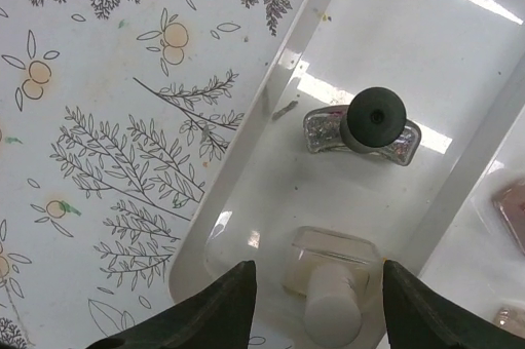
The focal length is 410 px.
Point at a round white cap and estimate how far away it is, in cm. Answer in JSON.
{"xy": [332, 317], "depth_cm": 10.8}
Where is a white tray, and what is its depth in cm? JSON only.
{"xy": [427, 37], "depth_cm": 15.9}
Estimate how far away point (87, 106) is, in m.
0.170
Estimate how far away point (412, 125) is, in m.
0.137
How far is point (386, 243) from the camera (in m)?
0.174
